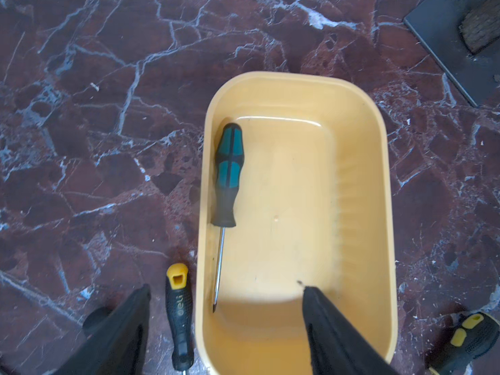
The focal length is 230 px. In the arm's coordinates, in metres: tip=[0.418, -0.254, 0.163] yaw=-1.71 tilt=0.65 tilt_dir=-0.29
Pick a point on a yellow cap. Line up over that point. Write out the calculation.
Yellow cap: at (177, 271)
Where the gripper would land: (210, 249)
Error right in the image ≈ -0.031 m
Error up in the image ≈ -0.017 m
Image right, in the arm's axes = (cos(yaw), sin(yaw)) = (cos(-1.71), sin(-1.71)) = (-0.139, -0.990)
Image up, in the arm's axes = (-sin(yaw), cos(yaw)) = (0.990, -0.139)
Move = error right × image right + error up × image up = -0.031 × (-0.139, -0.990) + (-0.017) × (0.990, -0.139) = (-0.013, 0.033) m
Target = tip + move = (0.418, -0.254) + (-0.013, 0.033) = (0.405, -0.221) m
Length of the move = √((-0.013)² + 0.033²) = 0.035 m
Lined up before moving (within 0.02 m)? 0.035 ≥ 0.02, so no
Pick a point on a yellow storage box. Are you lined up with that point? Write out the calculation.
Yellow storage box: at (389, 215)
Where the gripper would land: (210, 249)
Error right in the image ≈ 0.150 m
Error up in the image ≈ 0.030 m
Image right, in the arm's axes = (cos(yaw), sin(yaw)) = (cos(-1.71), sin(-1.71)) = (-0.139, -0.990)
Image up, in the arm's axes = (-sin(yaw), cos(yaw)) = (0.990, -0.139)
Move = error right × image right + error up × image up = 0.150 × (-0.139, -0.990) + 0.030 × (0.990, -0.139) = (0.009, -0.153) m
Target = tip + move = (0.418, -0.254) + (0.009, -0.153) = (0.427, -0.407) m
Length of the move = √(0.009² + (-0.153)²) = 0.153 m
Lined up (within 0.02 m)? 0.153 ≥ 0.02, so no
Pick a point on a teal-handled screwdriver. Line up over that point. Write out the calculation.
Teal-handled screwdriver: at (227, 175)
Where the gripper would land: (210, 249)
Error right in the image ≈ 0.015 m
Error up in the image ≈ 0.067 m
Image right, in the arm's axes = (cos(yaw), sin(yaw)) = (cos(-1.71), sin(-1.71)) = (-0.139, -0.990)
Image up, in the arm's axes = (-sin(yaw), cos(yaw)) = (0.990, -0.139)
Move = error right × image right + error up × image up = 0.015 × (-0.139, -0.990) + 0.067 × (0.990, -0.139) = (0.064, -0.024) m
Target = tip + move = (0.418, -0.254) + (0.064, -0.024) = (0.482, -0.278) m
Length of the move = √(0.064² + (-0.024)²) = 0.068 m
Lined up before moving (within 0.02 m)? 0.068 ≥ 0.02, so no
